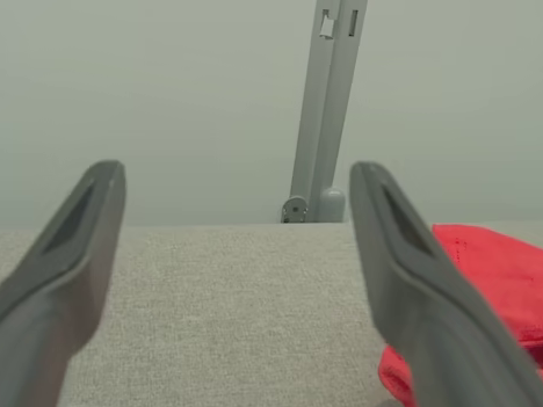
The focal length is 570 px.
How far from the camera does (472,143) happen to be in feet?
2.77

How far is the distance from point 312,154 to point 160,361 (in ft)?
1.65

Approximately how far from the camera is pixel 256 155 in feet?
2.49

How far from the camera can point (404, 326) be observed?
0.09 m

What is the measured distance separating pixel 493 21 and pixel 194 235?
0.54 metres

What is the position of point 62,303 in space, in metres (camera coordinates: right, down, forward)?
(-0.028, 0.013, 0.076)

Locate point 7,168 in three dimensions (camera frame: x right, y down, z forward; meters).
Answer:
(-0.332, -0.043, 0.686)

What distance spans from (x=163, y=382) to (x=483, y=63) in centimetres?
65.4

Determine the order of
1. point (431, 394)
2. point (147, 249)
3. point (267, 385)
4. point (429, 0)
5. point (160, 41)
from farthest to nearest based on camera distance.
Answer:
point (429, 0) → point (160, 41) → point (147, 249) → point (267, 385) → point (431, 394)

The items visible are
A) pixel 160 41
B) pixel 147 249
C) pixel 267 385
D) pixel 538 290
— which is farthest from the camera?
pixel 160 41

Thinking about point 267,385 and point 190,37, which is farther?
point 190,37

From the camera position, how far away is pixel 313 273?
422 mm

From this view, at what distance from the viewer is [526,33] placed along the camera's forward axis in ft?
2.55

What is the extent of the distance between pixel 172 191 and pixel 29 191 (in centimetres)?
18.4

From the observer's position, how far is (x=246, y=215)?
0.80m

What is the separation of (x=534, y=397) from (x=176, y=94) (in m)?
0.66

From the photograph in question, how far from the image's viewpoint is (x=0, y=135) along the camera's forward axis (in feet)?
2.18

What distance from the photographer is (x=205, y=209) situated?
78.0 cm

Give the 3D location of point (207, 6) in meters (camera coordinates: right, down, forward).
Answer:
(-0.076, -0.234, 0.648)

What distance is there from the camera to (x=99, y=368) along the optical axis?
0.31 m

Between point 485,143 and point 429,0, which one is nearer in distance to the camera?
point 429,0

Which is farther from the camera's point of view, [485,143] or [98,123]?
[485,143]
